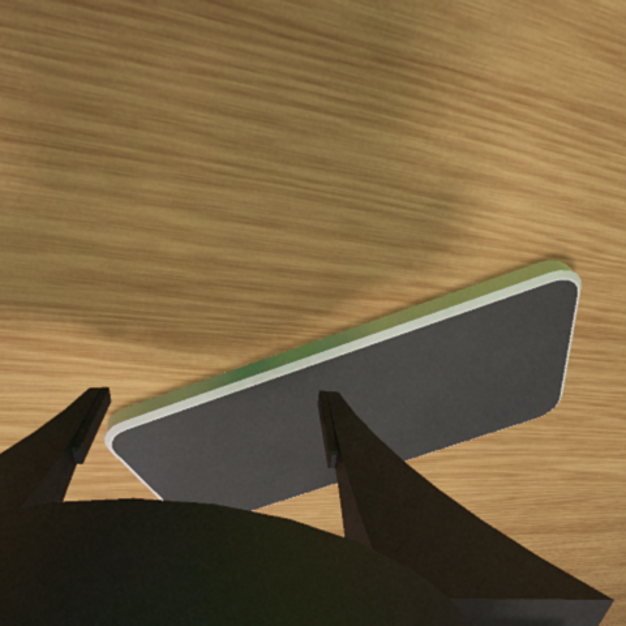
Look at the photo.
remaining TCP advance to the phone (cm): 2.4
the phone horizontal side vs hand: right
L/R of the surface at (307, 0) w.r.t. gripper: right
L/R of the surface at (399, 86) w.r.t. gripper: right
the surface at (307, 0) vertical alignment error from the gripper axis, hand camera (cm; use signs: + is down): -8.0
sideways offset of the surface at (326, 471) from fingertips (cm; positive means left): -3.4
